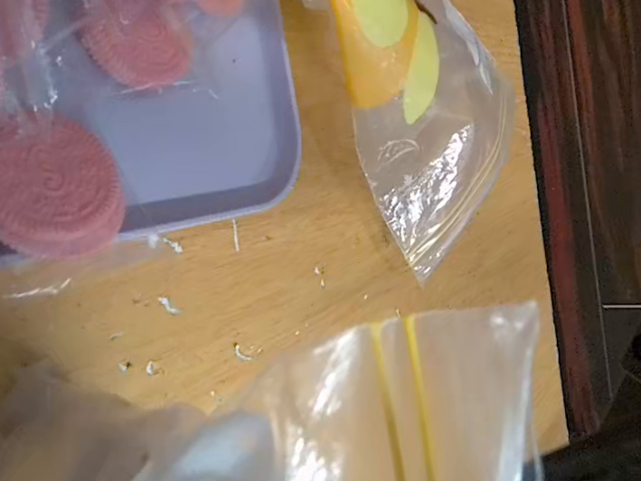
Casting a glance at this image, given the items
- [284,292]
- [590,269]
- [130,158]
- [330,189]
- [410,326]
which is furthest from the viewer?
[590,269]

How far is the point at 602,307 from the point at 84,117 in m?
0.558

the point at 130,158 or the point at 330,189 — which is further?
the point at 330,189

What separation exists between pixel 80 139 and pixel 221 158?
0.071m

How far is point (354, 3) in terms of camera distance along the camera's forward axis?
0.249 metres

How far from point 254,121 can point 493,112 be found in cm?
16.6

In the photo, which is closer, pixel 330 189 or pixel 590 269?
pixel 330 189

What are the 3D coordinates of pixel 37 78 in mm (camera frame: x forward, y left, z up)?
(194, 83, 45)

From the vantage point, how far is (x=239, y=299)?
28.1 centimetres

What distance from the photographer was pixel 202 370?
0.264 m

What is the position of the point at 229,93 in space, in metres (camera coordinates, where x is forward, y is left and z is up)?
(0.275, 0.038, 0.060)

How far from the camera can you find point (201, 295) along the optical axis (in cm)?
26.6

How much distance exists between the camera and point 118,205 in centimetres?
21.5

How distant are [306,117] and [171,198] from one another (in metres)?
0.098

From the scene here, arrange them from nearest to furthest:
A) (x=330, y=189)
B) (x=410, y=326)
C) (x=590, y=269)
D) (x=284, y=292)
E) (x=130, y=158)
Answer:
1. (x=410, y=326)
2. (x=130, y=158)
3. (x=284, y=292)
4. (x=330, y=189)
5. (x=590, y=269)

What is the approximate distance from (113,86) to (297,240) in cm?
11.5

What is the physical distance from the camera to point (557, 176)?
616 millimetres

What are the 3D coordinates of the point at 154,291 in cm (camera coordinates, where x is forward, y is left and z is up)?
(24.8, 6.3, -1.9)

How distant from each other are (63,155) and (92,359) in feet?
0.225

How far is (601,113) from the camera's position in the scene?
0.576m

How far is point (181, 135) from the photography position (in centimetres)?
25.6

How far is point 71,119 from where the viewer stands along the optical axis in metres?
0.216
